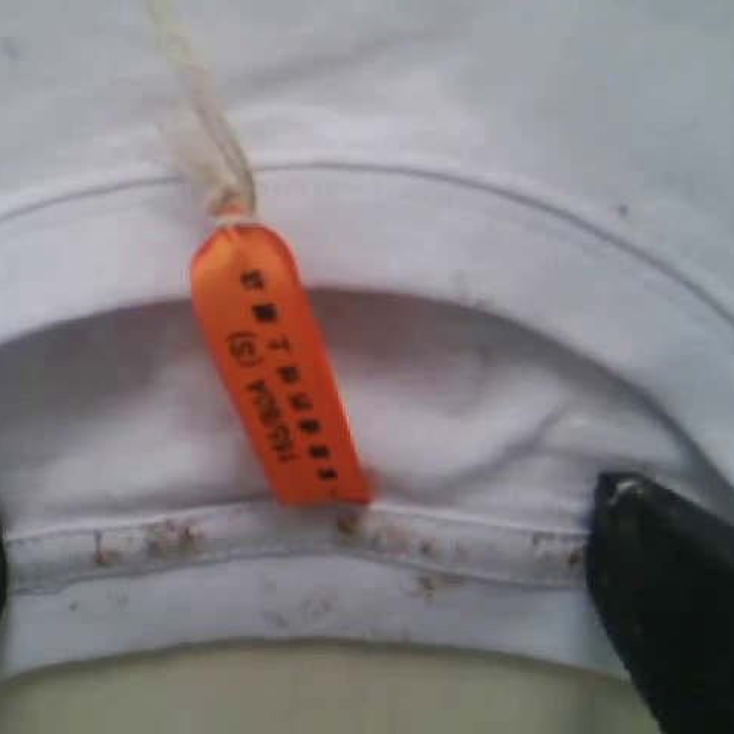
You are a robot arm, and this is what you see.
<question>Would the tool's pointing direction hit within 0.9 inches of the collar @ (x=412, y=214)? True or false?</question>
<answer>false</answer>
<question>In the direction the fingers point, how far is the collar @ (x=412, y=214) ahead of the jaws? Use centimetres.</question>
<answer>around 0.9 centimetres</answer>
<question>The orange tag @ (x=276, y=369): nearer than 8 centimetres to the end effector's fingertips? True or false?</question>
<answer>true</answer>
